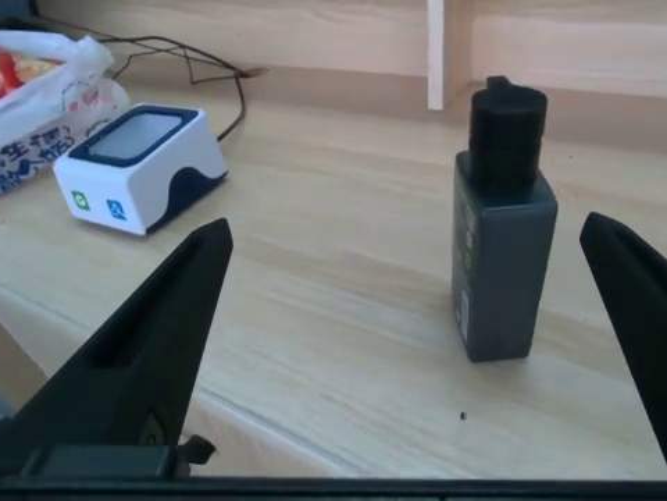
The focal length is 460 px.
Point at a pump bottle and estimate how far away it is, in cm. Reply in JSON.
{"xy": [502, 228], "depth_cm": 19.9}
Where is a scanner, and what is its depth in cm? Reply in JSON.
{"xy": [142, 164], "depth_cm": 36.7}
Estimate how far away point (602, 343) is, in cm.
26.0
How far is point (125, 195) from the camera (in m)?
0.363
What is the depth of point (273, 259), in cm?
35.0
